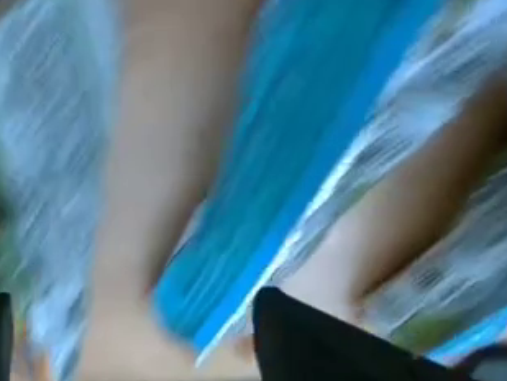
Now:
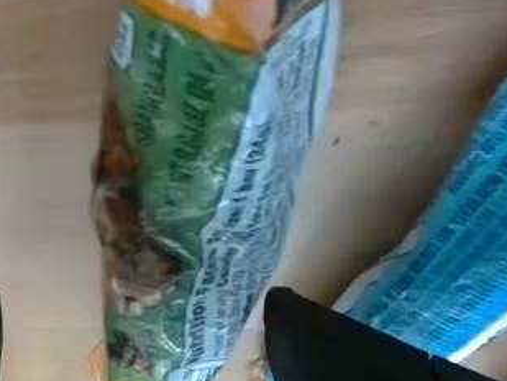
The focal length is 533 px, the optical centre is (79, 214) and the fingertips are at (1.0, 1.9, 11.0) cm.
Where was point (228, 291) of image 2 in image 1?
[65, 224]
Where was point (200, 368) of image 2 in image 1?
[63, 295]
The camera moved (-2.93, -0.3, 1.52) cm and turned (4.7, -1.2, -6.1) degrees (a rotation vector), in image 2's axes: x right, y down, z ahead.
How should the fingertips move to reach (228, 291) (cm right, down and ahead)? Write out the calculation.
In image 1: (65, 224)
Lens distortion: small
With the camera's turn undone = (65, 224) rotated by (-4.7, 1.2, 6.1) degrees = (73, 267)
Shift in x = 73 - 228 = -155 px
Pixels from centre = 73 - 79 = -6 px
Depth = (focal length * move right - pixels from centre * move ahead) / shift = (533 * (-2.93) - (-6) * 1.52) / (-155) = (-1561.69 - (-9.12)) / (-155) = -1552.57 / (-155) = 10.0 cm
Right of the camera = (x - centre x) * depth / focal length = (228 - 79) * 10.0 / 533 = 2.8 cm
Down from the camera = (y - centre y) * depth / focal length = (291 - 214) * 10.0 / 533 = 1.4 cm
Offset = (right, down, depth) - fingertips = (2.8, 1.4, 10.0) - (1.0, 1.9, 11.0) = (1.8, -0.5, -1.0) cm
If I closed now, would that point be between the fingertips? yes
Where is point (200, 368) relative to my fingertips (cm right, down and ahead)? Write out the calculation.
In image 1: (63, 295)
Lens distortion: small
With the camera's turn undone = (63, 295) rotated by (-4.7, 1.2, 6.1) degrees = (63, 339)
Shift in x = 63 - 200 = -137 px
Pixels from centre = 63 - 79 = -16 px
Depth = (focal length * move right - pixels from centre * move ahead) / shift = (533 * (-2.93) - (-16) * 1.52) / (-137) = (-1561.69 - (-24.32)) / (-137) = -1537.37 / (-137) = 11.2 cm
Right of the camera = (x - centre x) * depth / focal length = (200 - 79) * 11.2 / 533 = 2.5 cm
Down from the camera = (y - centre y) * depth / focal length = (368 - 214) * 11.2 / 533 = 3.2 cm
Offset = (right, down, depth) - fingertips = (2.5, 3.2, 11.2) - (1.0, 1.9, 11.0) = (1.5, 1.3, 0.2) cm
If I closed now, would that point be between the fingertips? maybe
